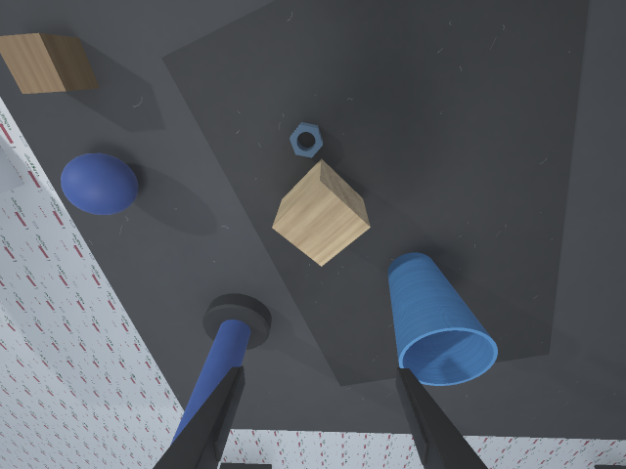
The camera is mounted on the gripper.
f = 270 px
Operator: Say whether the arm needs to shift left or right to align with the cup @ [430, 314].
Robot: right
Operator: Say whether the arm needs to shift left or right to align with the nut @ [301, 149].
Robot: left
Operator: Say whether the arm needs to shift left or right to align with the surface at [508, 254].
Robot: right
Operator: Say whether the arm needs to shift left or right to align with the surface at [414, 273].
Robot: right
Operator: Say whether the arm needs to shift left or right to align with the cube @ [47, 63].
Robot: left
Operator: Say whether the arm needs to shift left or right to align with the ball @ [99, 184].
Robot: left
